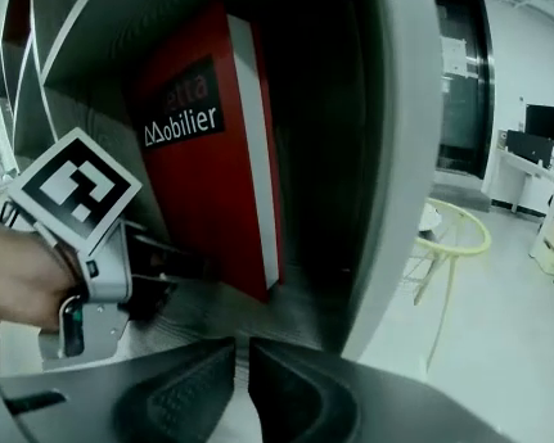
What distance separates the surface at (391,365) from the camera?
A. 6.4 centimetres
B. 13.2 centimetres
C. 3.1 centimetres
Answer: B
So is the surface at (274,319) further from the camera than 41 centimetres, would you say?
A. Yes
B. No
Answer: B
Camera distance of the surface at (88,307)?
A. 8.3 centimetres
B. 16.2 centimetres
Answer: A
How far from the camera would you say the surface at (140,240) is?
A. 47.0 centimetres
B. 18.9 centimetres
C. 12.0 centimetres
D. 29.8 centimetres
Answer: C
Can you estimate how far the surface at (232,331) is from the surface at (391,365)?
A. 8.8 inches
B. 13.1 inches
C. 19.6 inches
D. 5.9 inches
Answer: D
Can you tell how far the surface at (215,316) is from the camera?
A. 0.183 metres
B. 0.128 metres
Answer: A
